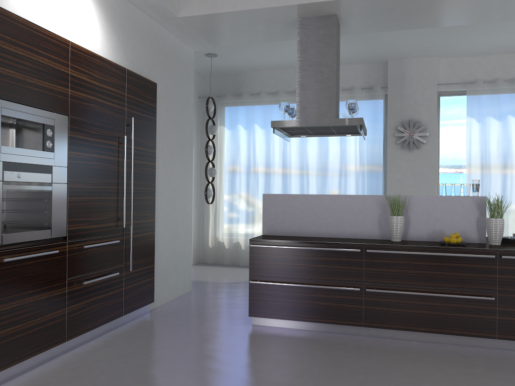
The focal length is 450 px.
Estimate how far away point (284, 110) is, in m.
4.94
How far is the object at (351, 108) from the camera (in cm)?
484.0
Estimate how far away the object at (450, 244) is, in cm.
410.5
